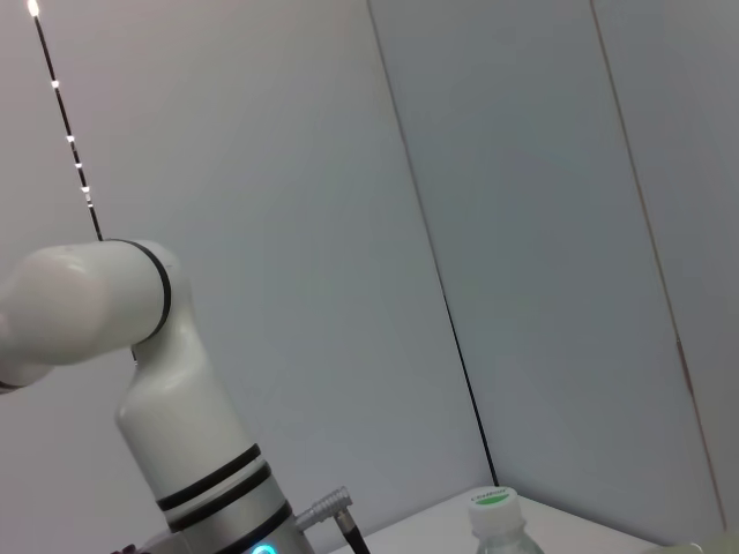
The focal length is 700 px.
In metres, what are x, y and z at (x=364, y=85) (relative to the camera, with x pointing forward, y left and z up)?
(0.915, 0.017, 0.252)

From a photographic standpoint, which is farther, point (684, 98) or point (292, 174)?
point (292, 174)

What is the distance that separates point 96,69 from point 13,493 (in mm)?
472

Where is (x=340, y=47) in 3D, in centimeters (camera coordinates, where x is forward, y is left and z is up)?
(90.6, 4.8, 29.8)

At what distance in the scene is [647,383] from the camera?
2.089ft

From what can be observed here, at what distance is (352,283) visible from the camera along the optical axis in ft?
2.940

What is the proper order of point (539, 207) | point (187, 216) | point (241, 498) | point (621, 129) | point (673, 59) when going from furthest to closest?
point (187, 216) > point (539, 207) > point (621, 129) > point (673, 59) > point (241, 498)

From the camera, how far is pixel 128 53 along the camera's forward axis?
2.669ft

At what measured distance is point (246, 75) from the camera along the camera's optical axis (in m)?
0.861

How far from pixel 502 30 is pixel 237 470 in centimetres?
50.5

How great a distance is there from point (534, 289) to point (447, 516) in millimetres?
322

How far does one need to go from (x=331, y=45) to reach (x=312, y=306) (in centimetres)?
33.6

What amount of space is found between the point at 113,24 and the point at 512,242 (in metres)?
0.518

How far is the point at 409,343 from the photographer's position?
92.0 cm

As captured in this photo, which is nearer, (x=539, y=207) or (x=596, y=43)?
(x=596, y=43)

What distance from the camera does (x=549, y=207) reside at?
0.695 meters

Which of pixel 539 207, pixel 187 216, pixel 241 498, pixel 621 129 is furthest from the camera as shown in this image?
pixel 187 216

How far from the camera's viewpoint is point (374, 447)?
0.898 m

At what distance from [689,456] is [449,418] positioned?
37.0cm

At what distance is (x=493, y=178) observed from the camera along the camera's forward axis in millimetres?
767

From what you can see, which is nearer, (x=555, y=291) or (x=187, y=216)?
(x=555, y=291)

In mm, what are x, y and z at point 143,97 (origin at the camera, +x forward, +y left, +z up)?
(816, 271, 210)

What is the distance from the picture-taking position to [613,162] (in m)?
0.601
